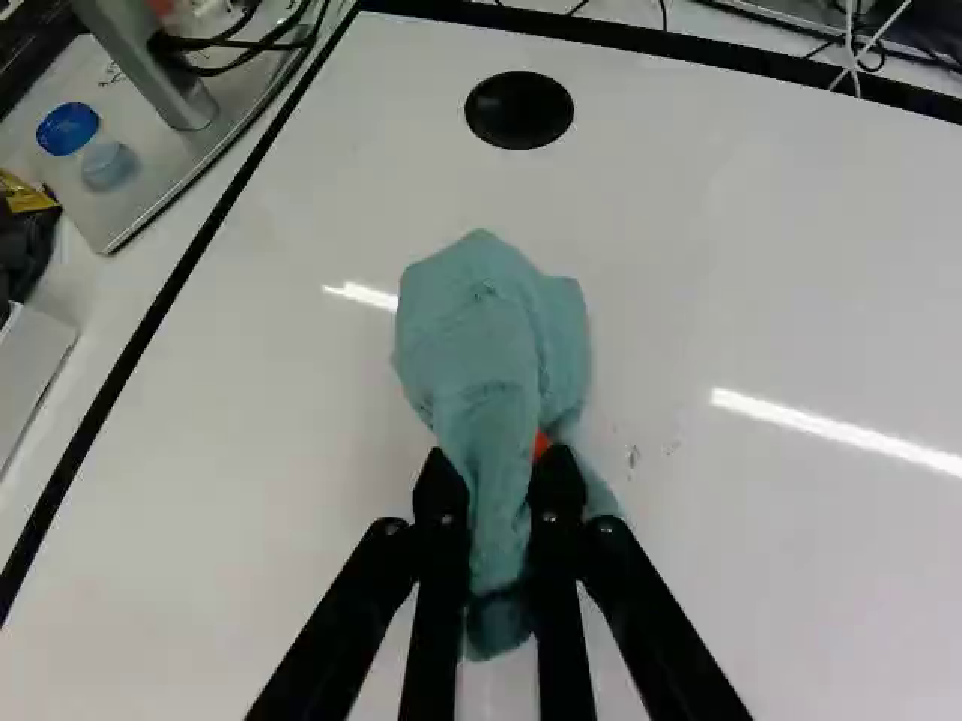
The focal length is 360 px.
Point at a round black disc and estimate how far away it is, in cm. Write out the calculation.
Location: (519, 110)
Edge pixels: (465, 111), (573, 111)
Apparent size = 573 - 465 = 108 px
Actual size ≈ 8.5 cm
Depth = focal length · actual size / apparent size = 360 · 8.5 / 108 = 28.3 cm
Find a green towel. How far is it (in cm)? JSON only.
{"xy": [489, 322], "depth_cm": 14.2}
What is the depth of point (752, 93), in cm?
28.1
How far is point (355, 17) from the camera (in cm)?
32.5
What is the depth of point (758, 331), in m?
0.22
